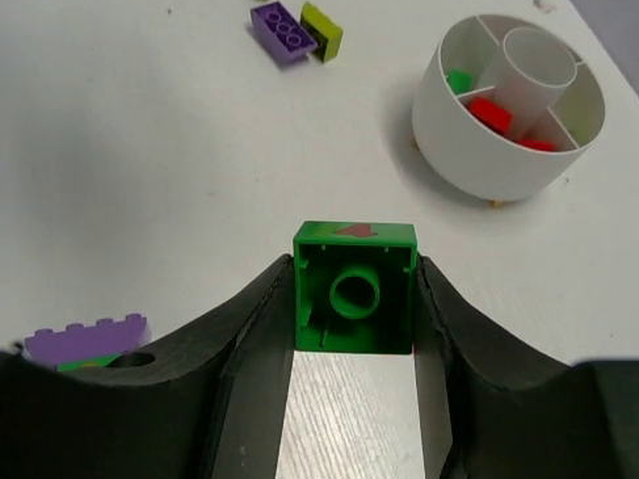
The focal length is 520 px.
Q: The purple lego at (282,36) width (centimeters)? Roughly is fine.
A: I'd estimate 4 centimeters.
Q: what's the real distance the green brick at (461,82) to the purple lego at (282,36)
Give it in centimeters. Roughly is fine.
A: My estimate is 17 centimeters.
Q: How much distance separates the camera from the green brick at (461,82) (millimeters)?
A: Its depth is about 445 millimeters.
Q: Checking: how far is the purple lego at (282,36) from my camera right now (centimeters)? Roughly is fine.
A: Its depth is about 47 centimeters.
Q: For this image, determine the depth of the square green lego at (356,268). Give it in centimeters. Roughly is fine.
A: Approximately 13 centimeters.
